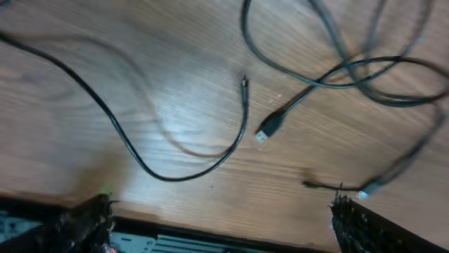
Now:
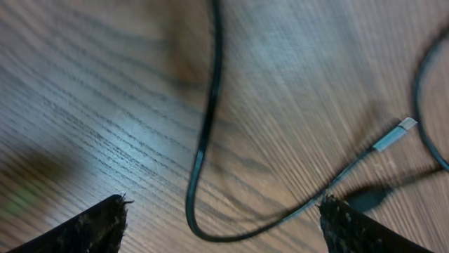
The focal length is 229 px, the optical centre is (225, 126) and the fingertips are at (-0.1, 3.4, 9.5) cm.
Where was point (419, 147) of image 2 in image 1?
[290, 78]
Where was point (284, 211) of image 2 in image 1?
[228, 148]
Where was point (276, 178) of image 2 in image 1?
[208, 134]
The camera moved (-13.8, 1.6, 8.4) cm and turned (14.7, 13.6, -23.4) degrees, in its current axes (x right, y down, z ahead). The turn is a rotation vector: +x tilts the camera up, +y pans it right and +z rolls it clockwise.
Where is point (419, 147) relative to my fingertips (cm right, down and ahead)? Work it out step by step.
In image 1: (290, 78)
Lens distortion: small
With the camera's turn undone = (290, 78) rotated by (-14.7, -13.6, 23.4) degrees = (236, 154)
Disparity in x = 236 - 419 = -183 px
Pixels from centre = 236 - 225 = 11 px
Depth = (focal length * move right - pixels from centre * move ahead) / disparity = (229 * (-13.8) - 11 * 8.4) / (-183) = (-3160.2 - 92.4) / (-183) = -3252.6 / (-183) = 17.8 cm
Right of the camera ~ 15.3 cm
Down from the camera ~ 1.7 cm
Offset = (right, down, depth) - fingertips = (15.3, 1.7, 17.8) - (-0.1, 3.4, 9.5) = (15.4, -1.7, 8.3) cm
Between the fingers? no
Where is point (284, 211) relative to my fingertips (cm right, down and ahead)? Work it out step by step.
In image 1: (228, 148)
Lens distortion: small
With the camera's turn undone = (228, 148) rotated by (-14.7, -13.6, 23.4) degrees = (150, 198)
Disparity in x = 150 - 284 = -134 px
Pixels from centre = 150 - 225 = -75 px
Depth = (focal length * move right - pixels from centre * move ahead) / disparity = (229 * (-13.8) - (-75) * 8.4) / (-134) = (-3160.2 - (-630)) / (-134) = -2530.2 / (-134) = 18.9 cm
Right of the camera = (x - centre x) * depth / focal length = (284 - 225) * 18.9 / 229 = 4.9 cm
Down from the camera = (y - centre y) * depth / focal length = (211 - 126) * 18.9 / 229 = 7.0 cm
Offset = (right, down, depth) - fingertips = (4.9, 7.0, 18.9) - (-0.1, 3.4, 9.5) = (5.0, 3.6, 9.4) cm
Between the fingers? no
